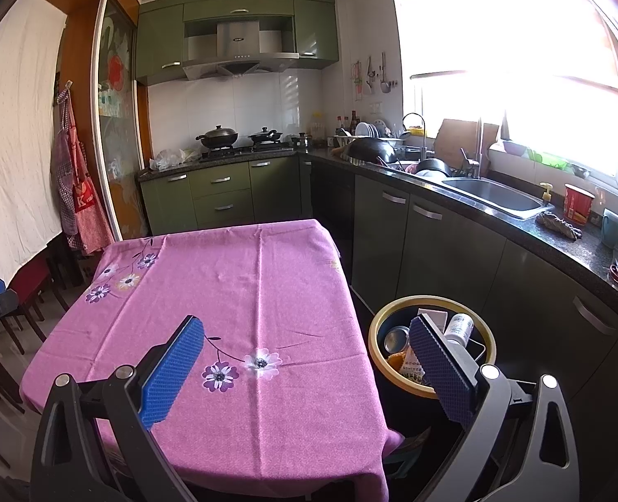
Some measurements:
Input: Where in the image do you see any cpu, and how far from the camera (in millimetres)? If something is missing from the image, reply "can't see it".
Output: can't see it
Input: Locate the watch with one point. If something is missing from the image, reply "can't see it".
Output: can't see it
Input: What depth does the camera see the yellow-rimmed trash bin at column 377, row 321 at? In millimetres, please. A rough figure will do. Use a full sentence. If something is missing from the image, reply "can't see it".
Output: The camera is separated from the yellow-rimmed trash bin at column 377, row 321 by 419 mm.
